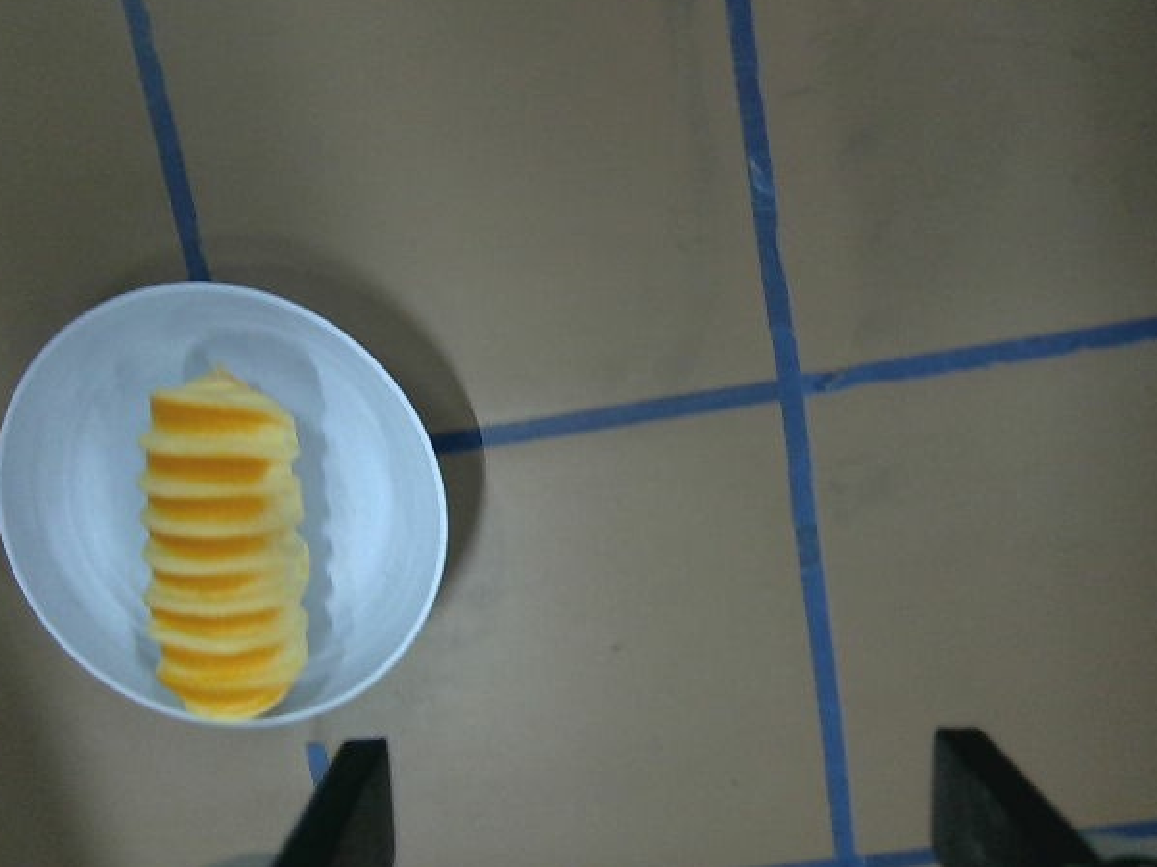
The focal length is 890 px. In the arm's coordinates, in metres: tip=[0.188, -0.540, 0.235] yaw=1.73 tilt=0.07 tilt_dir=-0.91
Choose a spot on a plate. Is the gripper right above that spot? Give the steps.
Plate: at (72, 460)
Spot straight below the gripper: (650, 484)
Offset right in the picture ≈ -0.259 m
Offset up in the picture ≈ 0.016 m
Picture right, in the arm's axes = (cos(yaw), sin(yaw)) = (cos(1.73), sin(1.73)) = (-0.159, 0.987)
Picture up, in the arm's axes = (-sin(yaw), cos(yaw)) = (-0.987, -0.159)
Move = offset right × picture right + offset up × picture up = -0.259 × (-0.159, 0.987) + 0.016 × (-0.987, -0.159) = (0.025, -0.258) m
Goal = tip + move = (0.188, -0.540) + (0.025, -0.258) = (0.213, -0.798) m
Length of the move = √(0.025² + (-0.258)²) = 0.259 m
Lined up (within 0.02 m)? 0.259 ≥ 0.02, so no
